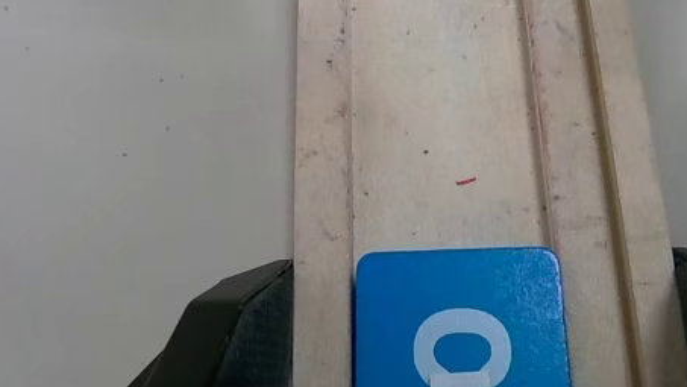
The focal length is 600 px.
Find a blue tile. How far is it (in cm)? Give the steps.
Location: (463, 381)
Opposite edges: (355, 360), (568, 353)
Span in pixels = sqrt((568 - 355)^2 + (360 - 353)^2) = 213 px
Physical span: about 3.2 cm
Distance = focal length * physical span / span in pixels = 600 * 3.2 / 213 = 9.0 cm
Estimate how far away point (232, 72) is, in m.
0.120
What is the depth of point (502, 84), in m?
0.112
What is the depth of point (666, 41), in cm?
11.7
